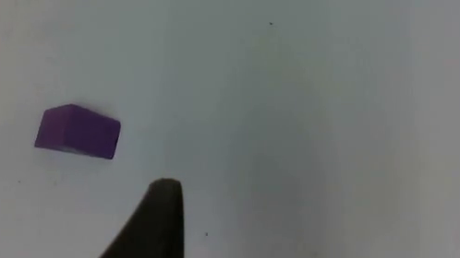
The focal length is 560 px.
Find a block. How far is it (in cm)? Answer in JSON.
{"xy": [71, 129], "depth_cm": 38.7}
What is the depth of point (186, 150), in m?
0.412
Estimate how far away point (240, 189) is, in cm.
40.0
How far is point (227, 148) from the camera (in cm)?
41.2
